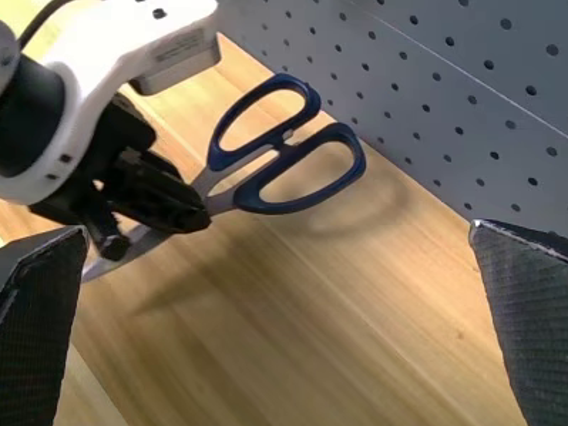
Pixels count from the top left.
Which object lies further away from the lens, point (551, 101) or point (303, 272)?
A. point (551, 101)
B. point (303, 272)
B. point (303, 272)

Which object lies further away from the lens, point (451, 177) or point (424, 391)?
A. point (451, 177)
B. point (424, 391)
A. point (451, 177)

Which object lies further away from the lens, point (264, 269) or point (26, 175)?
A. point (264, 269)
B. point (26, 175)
A. point (264, 269)

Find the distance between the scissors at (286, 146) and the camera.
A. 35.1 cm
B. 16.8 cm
A. 35.1 cm

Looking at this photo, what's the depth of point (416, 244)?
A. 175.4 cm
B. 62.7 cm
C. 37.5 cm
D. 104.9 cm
C. 37.5 cm

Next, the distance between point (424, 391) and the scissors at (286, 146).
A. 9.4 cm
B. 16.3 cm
B. 16.3 cm

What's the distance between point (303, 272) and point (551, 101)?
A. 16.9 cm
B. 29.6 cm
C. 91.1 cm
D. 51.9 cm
A. 16.9 cm

